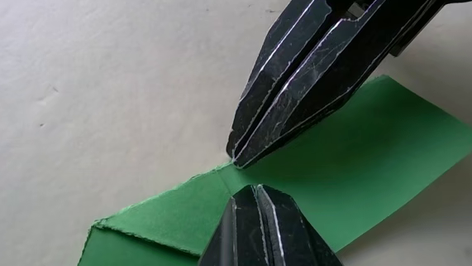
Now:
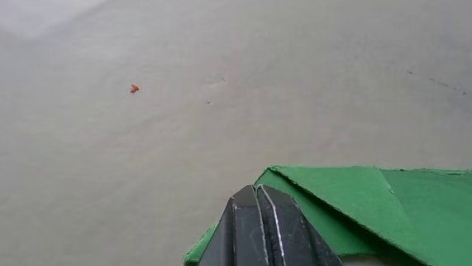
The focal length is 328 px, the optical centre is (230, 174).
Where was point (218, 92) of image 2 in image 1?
[51, 107]
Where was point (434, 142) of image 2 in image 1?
hidden
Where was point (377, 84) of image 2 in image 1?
[233, 40]
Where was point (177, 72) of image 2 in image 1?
[0, 97]
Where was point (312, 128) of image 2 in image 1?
[163, 118]
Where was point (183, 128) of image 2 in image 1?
[17, 166]
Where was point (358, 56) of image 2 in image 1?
[209, 10]
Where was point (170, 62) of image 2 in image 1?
out of view
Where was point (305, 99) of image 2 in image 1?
[152, 84]
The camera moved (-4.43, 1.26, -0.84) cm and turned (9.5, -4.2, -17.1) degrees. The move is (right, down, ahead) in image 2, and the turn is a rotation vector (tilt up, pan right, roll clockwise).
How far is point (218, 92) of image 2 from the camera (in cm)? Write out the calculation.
Match in image 1: (51, 107)
Lens distortion: small
With the camera's turn undone = (51, 107) rotated by (-9.5, 4.2, 17.1) degrees = (103, 120)
Parallax in x = 103 - 218 = -115 px
Pixels from centre = 103 - 230 = -127 px
Depth = (focal length · move right - pixels from centre · move ahead) / parallax = (328 · (-4.43) - (-127) · (-0.84)) / (-115) = (-1453.04 - 106.68) / (-115) = -1559.72 / (-115) = 13.6 cm
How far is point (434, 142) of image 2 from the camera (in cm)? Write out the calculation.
Match in image 1: hidden, so can't triangulate
Estimated depth ≈ 13.7 cm
